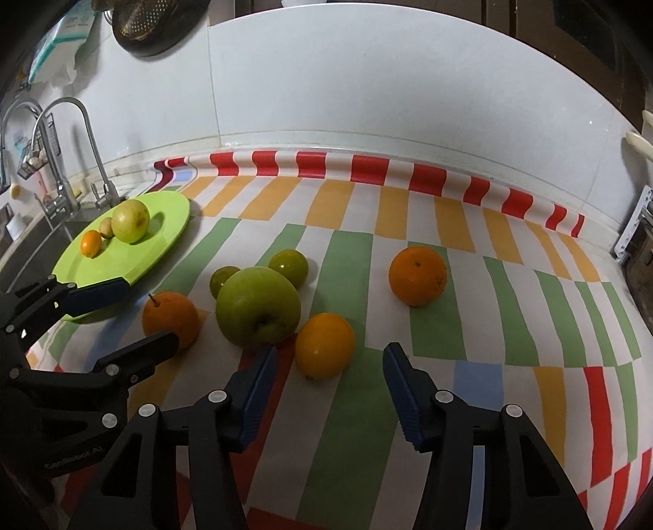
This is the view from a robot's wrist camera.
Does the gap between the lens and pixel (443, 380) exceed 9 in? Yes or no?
No
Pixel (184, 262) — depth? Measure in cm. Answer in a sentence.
The distance between the lens and pixel (184, 262) is 20.5 cm.
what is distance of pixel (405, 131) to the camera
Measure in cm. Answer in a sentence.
From where the picture was taken, pixel (405, 131) is about 26.4 cm away.
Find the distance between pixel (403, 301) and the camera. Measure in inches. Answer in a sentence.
Pixel (403, 301) has a depth from the camera of 6.7 in.
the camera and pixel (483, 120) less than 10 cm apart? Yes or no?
No
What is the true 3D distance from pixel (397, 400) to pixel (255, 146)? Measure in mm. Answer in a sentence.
From pixel (397, 400) to pixel (255, 146) it is 351 mm.
